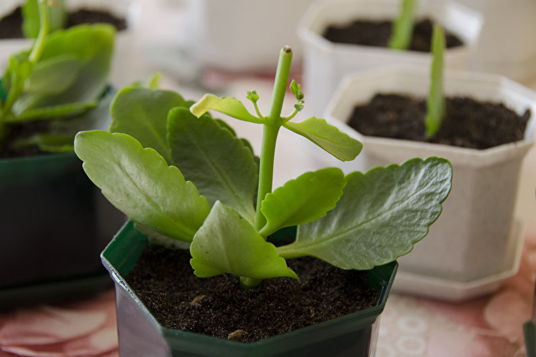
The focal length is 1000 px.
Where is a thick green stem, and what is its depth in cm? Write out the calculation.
Pixel: (270, 145)
Edges: (246, 289), (286, 48)
Size in the image = sqrt((286 - 246)^2 + (289 - 48)^2) = 244 px
Real size: about 8.3 cm
Distance from the camera = focal length * real size / size in the image = 1000 * 8.3 / 244 = 34.0 cm
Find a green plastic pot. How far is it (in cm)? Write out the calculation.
Pixel: (202, 345)
Edges: (117, 304), (376, 337)
Size in the image = sqrt((376 - 117)^2 + (337 - 304)^2) = 261 px
Real size: about 8.8 cm
Distance from the camera = focal length * real size / size in the image = 1000 * 8.8 / 261 = 33.7 cm
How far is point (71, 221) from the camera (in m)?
0.46
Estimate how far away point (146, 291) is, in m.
0.36
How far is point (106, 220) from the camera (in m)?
0.47
